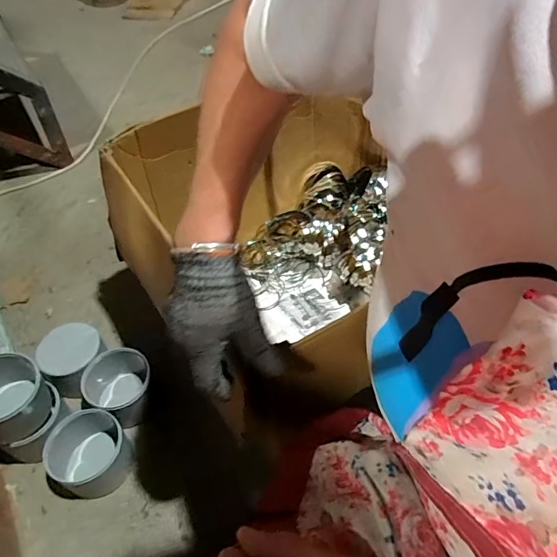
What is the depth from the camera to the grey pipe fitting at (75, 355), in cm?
78.7
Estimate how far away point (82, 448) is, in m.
0.62
